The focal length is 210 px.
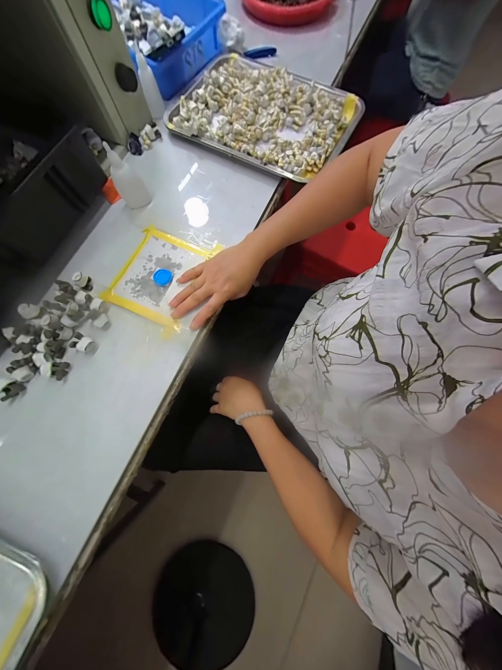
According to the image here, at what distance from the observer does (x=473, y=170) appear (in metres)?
0.125

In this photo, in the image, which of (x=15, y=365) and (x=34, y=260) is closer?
(x=15, y=365)

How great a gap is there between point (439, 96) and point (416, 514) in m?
1.336

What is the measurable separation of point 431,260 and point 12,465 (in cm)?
50.2

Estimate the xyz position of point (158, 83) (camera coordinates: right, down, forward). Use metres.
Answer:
(-0.192, -0.522, 0.439)

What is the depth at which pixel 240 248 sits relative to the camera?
0.331 m

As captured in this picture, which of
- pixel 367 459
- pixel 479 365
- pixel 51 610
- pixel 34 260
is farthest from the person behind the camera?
pixel 34 260

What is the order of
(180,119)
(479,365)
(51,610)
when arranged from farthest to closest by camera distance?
(180,119) → (51,610) → (479,365)

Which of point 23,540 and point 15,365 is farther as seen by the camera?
point 15,365

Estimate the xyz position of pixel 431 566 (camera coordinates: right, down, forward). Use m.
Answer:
(0.123, 0.158, 0.144)

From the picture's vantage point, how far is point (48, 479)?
0.893 feet

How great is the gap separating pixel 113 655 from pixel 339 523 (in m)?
1.603

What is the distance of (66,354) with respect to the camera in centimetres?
31.9

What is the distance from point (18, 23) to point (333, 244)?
66.7 centimetres

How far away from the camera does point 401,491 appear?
157 mm

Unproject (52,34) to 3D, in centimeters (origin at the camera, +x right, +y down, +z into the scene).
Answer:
(-27.3, -41.4, 29.1)

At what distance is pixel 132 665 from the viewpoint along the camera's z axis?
38.82 inches

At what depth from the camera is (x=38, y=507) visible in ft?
0.851

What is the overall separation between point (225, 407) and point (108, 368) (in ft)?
0.651

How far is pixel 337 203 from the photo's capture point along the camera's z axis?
0.300 m

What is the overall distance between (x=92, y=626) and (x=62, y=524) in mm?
1496

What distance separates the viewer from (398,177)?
0.208 m

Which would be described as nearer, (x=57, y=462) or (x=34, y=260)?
(x=57, y=462)
